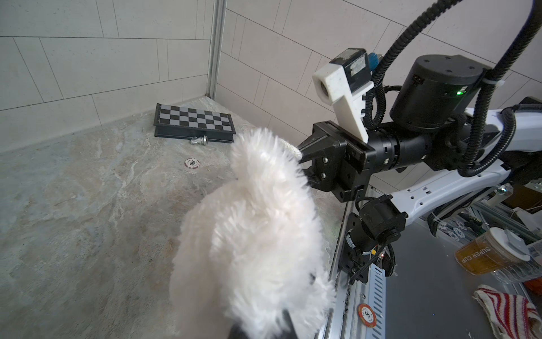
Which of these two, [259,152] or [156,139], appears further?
[156,139]

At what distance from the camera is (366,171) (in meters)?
0.209

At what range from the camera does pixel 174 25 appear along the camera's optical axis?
0.604 meters

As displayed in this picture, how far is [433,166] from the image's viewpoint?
0.258m

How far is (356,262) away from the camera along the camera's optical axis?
1.538ft

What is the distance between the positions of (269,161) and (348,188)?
16.6 centimetres

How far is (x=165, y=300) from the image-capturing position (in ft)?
1.049

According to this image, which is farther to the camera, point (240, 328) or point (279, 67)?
point (279, 67)

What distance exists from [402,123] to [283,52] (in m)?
0.595

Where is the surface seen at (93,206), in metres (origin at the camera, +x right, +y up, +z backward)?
(-0.344, -0.048, -0.388)

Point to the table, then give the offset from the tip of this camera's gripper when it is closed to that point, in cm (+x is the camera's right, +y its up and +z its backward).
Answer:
(73, 191), offset (-39.3, 3.1, -30.2)

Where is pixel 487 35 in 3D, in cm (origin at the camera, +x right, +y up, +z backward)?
(54.0, 32.4, -45.4)

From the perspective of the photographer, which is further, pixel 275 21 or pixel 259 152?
pixel 275 21

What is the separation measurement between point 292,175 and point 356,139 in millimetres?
160

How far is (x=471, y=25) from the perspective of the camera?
0.460m

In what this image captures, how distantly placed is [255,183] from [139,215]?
1.342ft

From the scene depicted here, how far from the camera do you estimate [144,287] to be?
323mm

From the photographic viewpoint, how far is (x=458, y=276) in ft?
1.822
